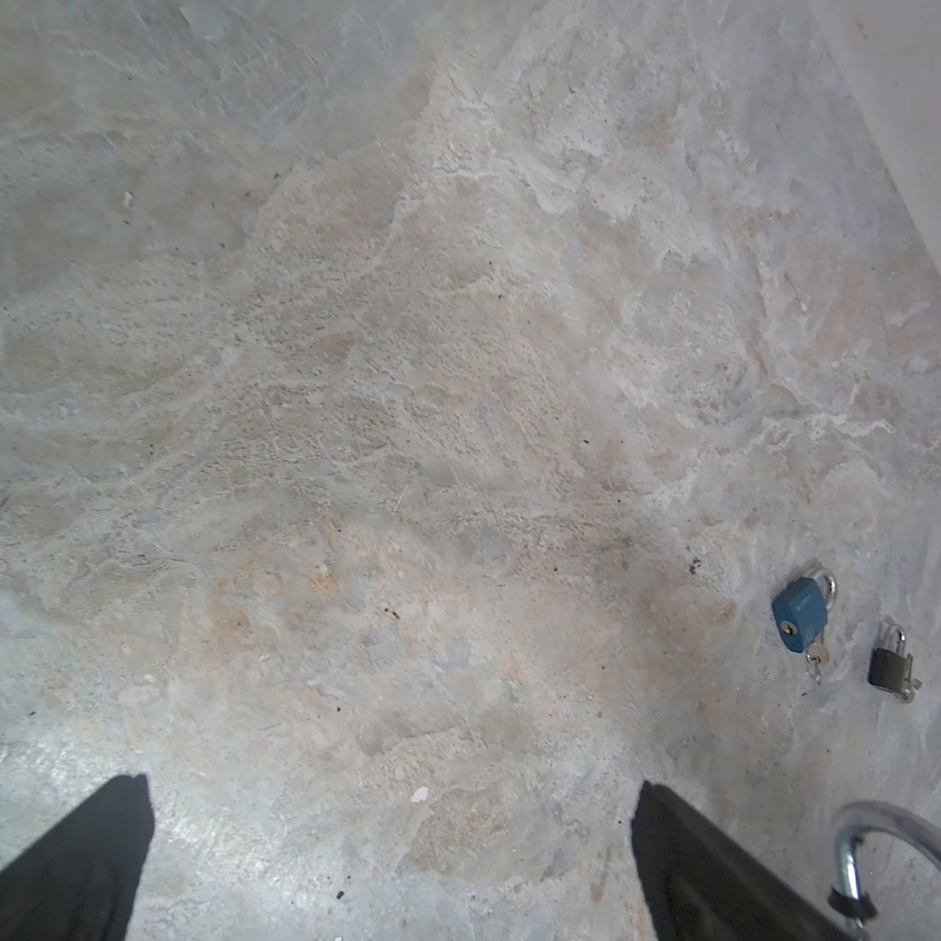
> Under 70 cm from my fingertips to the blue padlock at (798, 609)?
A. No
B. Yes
B
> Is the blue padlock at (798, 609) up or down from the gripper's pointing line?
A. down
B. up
A
